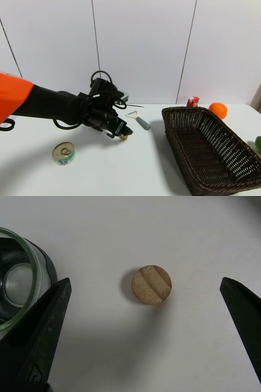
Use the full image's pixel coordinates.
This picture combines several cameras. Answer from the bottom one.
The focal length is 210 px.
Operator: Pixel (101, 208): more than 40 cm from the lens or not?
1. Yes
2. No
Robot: 2. No
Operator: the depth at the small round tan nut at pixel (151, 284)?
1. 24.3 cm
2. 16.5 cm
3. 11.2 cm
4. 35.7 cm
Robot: 2. 16.5 cm
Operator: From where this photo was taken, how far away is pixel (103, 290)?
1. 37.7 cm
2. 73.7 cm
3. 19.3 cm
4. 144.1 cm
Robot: 3. 19.3 cm
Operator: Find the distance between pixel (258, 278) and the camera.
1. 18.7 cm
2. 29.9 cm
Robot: 1. 18.7 cm
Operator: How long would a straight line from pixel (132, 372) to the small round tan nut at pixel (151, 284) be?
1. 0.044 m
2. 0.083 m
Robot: 2. 0.083 m
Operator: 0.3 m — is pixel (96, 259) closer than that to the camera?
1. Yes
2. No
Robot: 1. Yes
